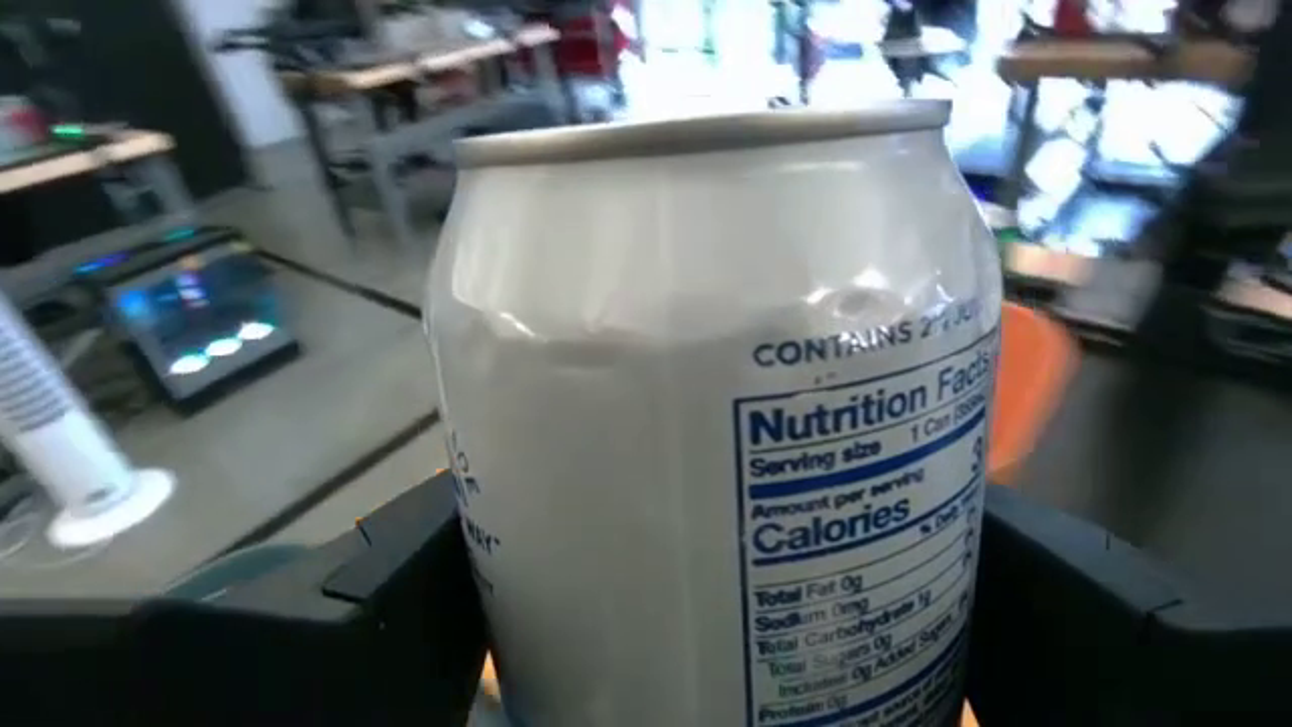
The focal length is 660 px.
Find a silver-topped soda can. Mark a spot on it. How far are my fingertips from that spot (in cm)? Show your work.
Where the fingertips would meet: at (712, 482), depth ≈ 11.0 cm
Silver-topped soda can: at (715, 283), depth ≈ 5.6 cm
Forward = object depth − fingertip depth = 5.6 − 11.0 = -5.4 cm
Right of the fingertips ≈ -0.5 cm
Down from the fingertips ≈ -2.6 cm
Total distance = √(forward² + right² + down²) = √((-5.4)² + (-0.5)² + (-2.6)²) = 6.0 cm
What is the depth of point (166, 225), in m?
2.369
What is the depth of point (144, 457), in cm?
207.4
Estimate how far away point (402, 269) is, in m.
3.181
